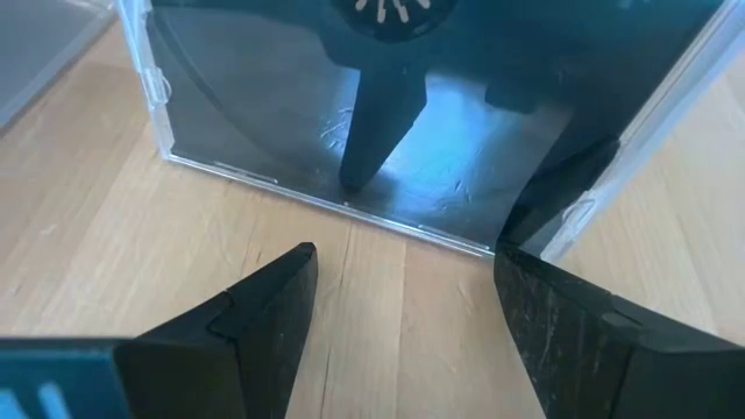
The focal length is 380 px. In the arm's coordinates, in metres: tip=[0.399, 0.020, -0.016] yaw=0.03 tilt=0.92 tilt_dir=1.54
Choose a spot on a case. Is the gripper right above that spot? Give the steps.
Case: at (384, 129)
Going straight down, the gripper lands at: (407, 274)
Offset right in the image ≈ -0.010 m
Offset up in the image ≈ 0.022 m
Image right, in the arm's axes = (cos(yaw), sin(yaw)) = (cos(0.03), sin(0.03)) = (1.000, 0.030)
Image up, in the arm's axes = (-sin(yaw), cos(yaw)) = (-0.030, 1.000)
Move = offset right × image right + offset up × image up = -0.010 × (1.000, 0.030) + 0.022 × (-0.030, 1.000) = (-0.011, 0.022) m
New position = tip + move = (0.399, 0.020) + (-0.011, 0.022) = (0.388, 0.042) m
Length of the move = √((-0.011)² + 0.022²) = 0.025 m
Lined up (within 0.02 m)? 0.025 ≥ 0.02, so no
